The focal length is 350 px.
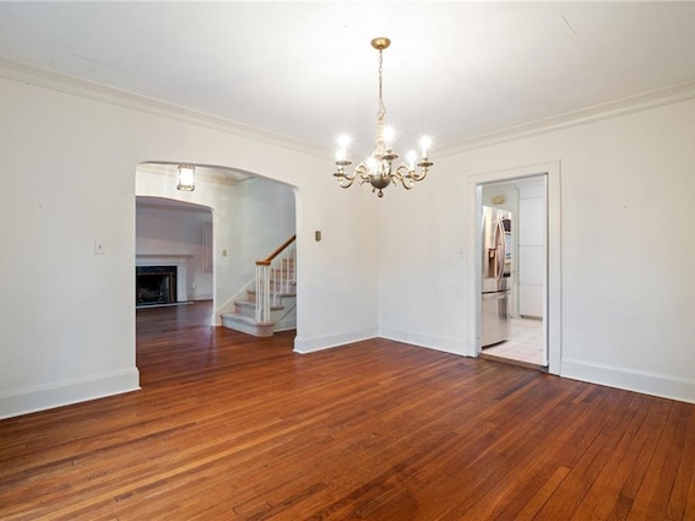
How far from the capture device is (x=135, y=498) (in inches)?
69.3

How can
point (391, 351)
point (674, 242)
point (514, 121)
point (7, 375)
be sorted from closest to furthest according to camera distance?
point (7, 375) < point (674, 242) < point (514, 121) < point (391, 351)

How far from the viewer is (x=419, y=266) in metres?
5.04

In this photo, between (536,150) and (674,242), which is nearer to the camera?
(674,242)

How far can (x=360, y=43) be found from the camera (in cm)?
242

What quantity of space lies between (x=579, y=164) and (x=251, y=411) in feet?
13.0

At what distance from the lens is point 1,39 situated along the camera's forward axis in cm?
232

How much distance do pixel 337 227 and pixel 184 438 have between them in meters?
3.31

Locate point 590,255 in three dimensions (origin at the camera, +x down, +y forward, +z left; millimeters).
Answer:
(-49, 3648, -2444)

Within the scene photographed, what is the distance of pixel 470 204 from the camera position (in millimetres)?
4526

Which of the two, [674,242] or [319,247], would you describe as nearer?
[674,242]

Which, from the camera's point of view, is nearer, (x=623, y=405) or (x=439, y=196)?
(x=623, y=405)

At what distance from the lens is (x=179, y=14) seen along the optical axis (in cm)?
209

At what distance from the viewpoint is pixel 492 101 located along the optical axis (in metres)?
3.35

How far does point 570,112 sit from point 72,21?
423cm

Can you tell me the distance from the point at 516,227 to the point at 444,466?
6.57 meters

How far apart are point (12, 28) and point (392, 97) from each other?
2.81m

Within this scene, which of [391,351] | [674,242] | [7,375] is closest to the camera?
[7,375]

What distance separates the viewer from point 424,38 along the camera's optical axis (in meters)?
2.38

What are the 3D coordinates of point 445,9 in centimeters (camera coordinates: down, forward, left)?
(-149, 211, -58)

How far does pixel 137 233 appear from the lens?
9065mm

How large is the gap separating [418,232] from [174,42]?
143 inches

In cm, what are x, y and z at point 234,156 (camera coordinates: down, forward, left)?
(-118, 394, 129)
